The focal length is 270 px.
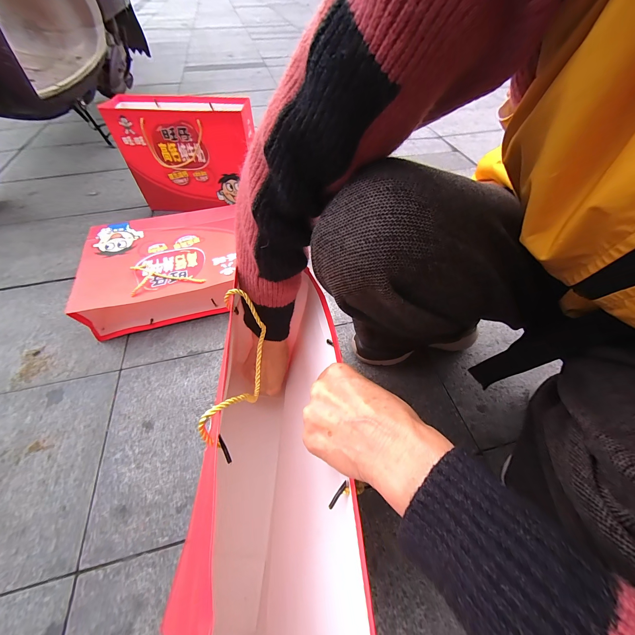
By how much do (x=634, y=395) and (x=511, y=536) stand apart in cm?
14.9

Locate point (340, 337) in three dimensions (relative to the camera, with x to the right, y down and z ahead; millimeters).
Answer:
(49, 42, 577)

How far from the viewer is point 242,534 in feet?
1.17

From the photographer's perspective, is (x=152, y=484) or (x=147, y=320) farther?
(x=147, y=320)

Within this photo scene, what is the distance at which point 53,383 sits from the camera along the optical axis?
1.659 ft

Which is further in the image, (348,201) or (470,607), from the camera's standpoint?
(348,201)

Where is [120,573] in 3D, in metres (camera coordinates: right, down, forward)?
(-0.256, 0.334, 0.353)

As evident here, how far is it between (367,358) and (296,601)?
0.35m

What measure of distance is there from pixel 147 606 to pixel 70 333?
1.681 ft

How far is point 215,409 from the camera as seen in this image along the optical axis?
19.2 centimetres

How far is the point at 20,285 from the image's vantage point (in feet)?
2.14

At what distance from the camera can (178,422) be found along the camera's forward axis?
0.47 m

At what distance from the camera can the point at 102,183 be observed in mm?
943

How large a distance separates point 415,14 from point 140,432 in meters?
0.59

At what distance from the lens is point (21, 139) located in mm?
1131

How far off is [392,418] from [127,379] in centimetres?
53.2

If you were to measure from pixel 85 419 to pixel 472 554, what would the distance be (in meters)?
0.59

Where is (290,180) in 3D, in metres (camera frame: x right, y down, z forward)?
(-0.021, -0.105, 0.207)

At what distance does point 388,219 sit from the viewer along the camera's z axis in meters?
0.18

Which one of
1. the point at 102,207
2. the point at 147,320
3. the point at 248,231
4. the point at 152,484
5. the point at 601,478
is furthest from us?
the point at 102,207

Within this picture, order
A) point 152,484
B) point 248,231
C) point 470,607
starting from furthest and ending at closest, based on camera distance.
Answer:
1. point 152,484
2. point 248,231
3. point 470,607

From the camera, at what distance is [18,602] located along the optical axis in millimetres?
334

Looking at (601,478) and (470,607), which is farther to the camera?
(601,478)
